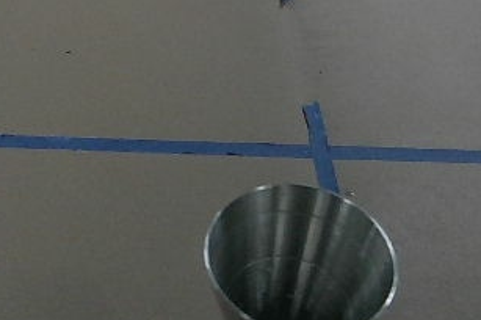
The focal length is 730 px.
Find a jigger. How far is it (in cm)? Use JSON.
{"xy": [298, 259], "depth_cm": 20.7}
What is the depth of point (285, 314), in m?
0.21
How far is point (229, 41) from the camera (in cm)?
46.8
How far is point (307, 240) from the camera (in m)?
0.20
